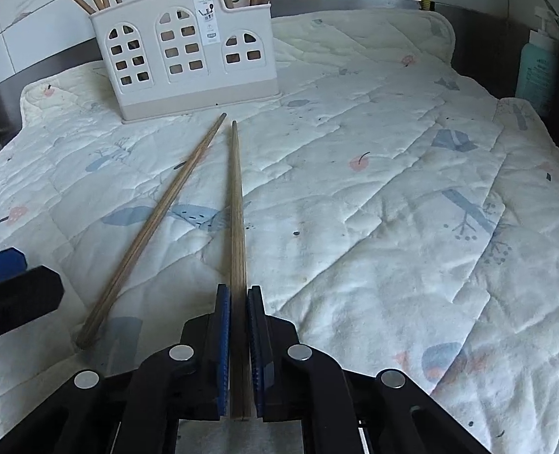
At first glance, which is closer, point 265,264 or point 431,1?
point 265,264

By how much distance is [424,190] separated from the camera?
0.590 feet

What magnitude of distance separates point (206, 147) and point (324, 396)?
21.7cm

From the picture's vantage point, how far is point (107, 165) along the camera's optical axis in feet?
0.787

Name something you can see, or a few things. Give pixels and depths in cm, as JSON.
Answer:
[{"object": "white utensil holder", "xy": [186, 50], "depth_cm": 26.5}]

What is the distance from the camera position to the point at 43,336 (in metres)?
0.118

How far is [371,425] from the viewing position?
0.064m

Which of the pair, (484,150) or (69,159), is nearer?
(484,150)

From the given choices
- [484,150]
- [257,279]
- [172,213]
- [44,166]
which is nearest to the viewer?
[257,279]

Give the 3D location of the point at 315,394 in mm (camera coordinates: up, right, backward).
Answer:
(-40, 10, -65)

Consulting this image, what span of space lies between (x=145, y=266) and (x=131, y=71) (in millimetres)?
244

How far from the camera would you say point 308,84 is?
1.127ft

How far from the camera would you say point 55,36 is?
36.1cm

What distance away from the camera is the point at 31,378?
0.324ft

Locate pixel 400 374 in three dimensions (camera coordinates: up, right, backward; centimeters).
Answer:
(-4.0, 3.5, -7.3)

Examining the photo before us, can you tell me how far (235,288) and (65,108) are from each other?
0.512 metres

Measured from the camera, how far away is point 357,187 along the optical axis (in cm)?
18.7

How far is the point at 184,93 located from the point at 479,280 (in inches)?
12.42
